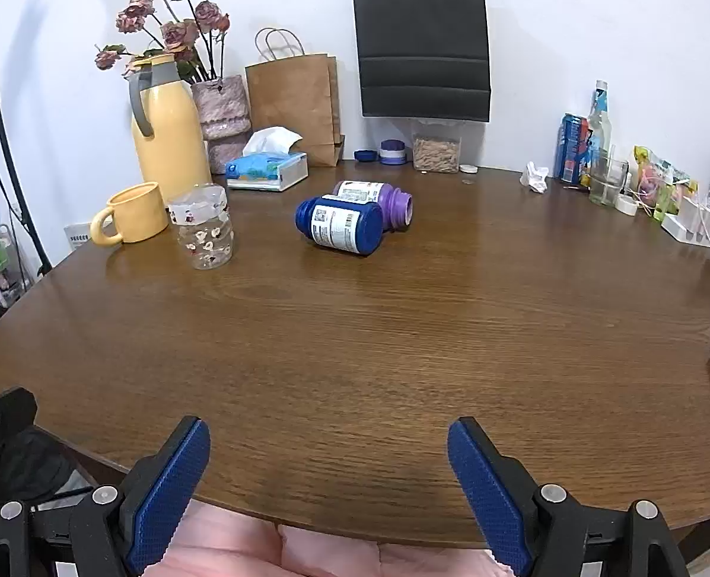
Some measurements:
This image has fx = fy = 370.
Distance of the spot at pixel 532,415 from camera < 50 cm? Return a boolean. True
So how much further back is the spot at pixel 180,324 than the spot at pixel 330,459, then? Depth difference is 12.1 cm.
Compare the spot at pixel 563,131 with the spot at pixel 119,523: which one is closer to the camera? The spot at pixel 119,523 is closer.
